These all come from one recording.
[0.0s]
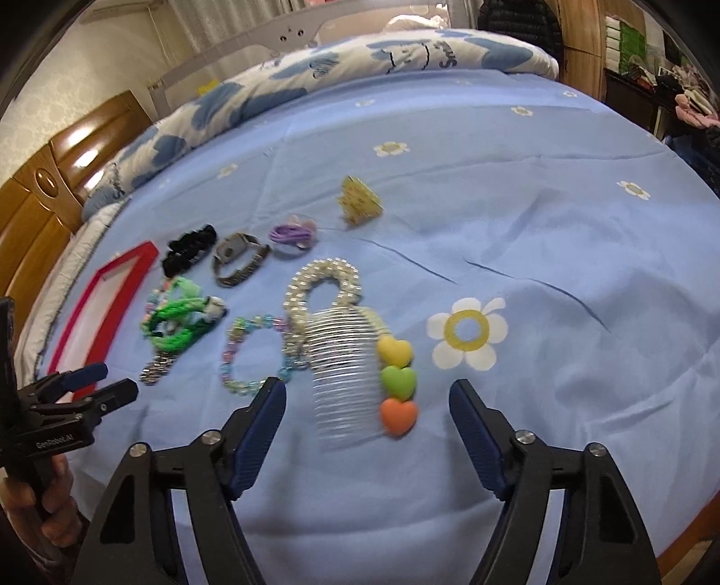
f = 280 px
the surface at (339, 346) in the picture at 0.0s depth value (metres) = 0.16
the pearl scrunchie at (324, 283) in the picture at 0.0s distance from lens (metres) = 0.21
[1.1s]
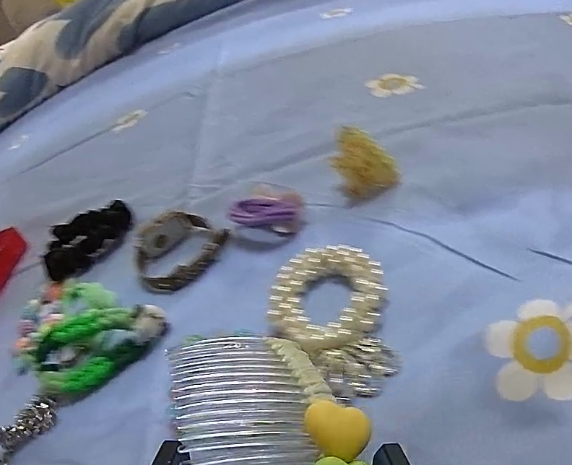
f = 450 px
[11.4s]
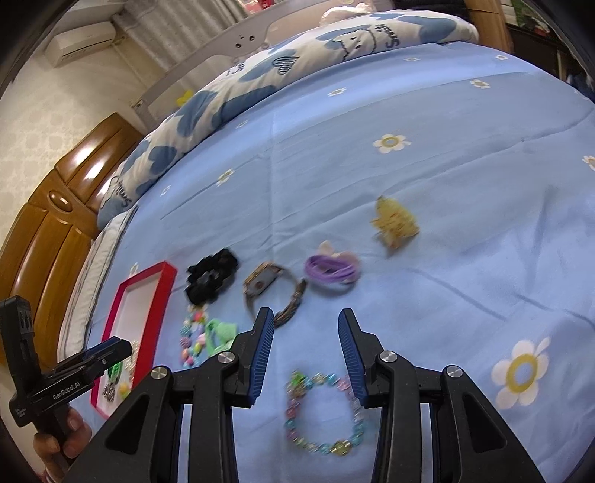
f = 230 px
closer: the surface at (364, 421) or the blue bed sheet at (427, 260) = surface at (364, 421)
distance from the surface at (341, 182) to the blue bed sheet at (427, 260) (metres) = 0.15
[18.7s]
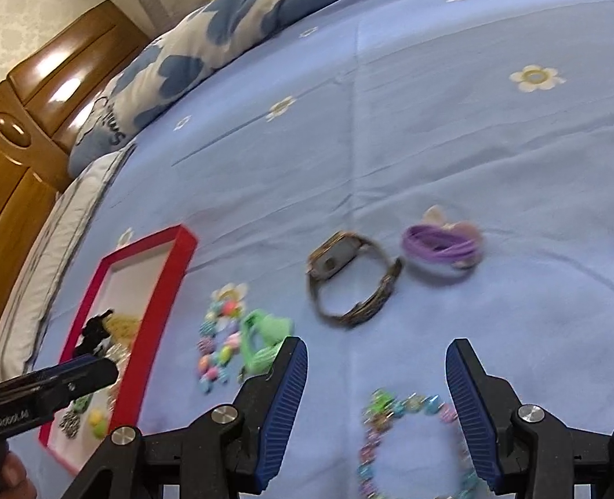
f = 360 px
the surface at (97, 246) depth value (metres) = 0.61
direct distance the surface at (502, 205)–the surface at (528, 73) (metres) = 0.17
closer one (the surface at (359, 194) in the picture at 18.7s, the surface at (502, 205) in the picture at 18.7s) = surface at (502, 205) in the picture at 18.7s
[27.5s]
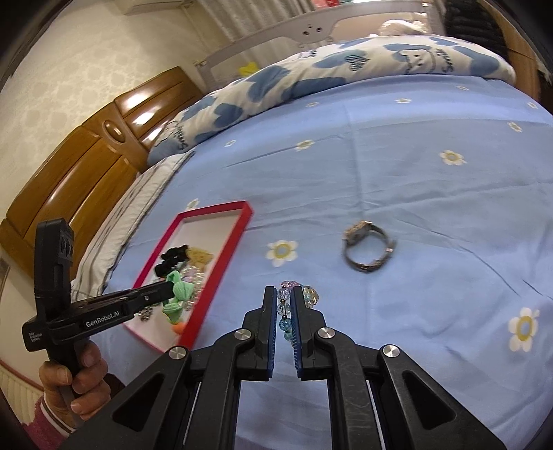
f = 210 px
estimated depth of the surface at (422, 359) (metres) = 0.14
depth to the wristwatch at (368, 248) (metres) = 0.24
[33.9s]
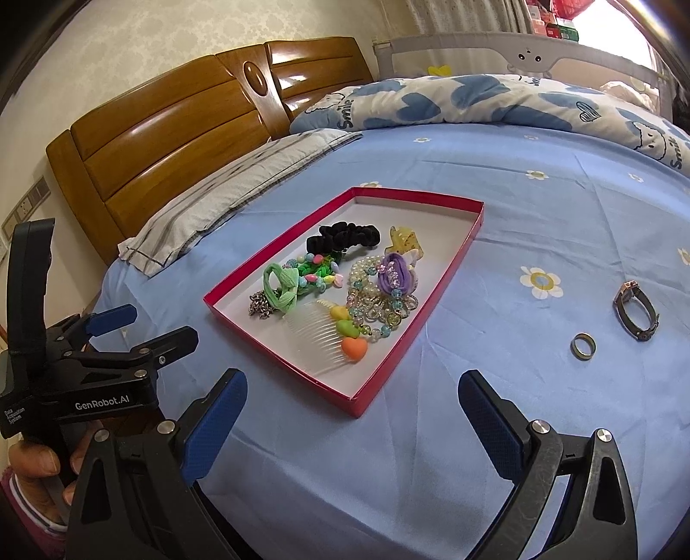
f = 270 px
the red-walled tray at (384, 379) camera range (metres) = 0.18
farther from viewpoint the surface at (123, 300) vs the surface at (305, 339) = surface at (123, 300)
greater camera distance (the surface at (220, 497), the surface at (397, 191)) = surface at (397, 191)
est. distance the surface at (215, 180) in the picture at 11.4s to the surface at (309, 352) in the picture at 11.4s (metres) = 0.42
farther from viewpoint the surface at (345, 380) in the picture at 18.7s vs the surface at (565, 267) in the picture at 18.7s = surface at (345, 380) in the picture at 18.7s
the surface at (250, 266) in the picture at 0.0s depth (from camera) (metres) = 0.24
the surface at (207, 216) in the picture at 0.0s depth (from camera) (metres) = 0.35
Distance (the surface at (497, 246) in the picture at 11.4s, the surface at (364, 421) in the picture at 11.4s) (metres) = 0.17
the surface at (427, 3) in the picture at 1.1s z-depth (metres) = 0.58
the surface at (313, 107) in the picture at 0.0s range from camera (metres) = 0.60
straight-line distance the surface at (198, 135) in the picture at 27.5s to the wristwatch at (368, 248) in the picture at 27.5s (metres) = 0.93
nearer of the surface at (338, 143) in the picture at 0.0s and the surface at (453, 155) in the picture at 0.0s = surface at (453, 155) in the picture at 0.0s
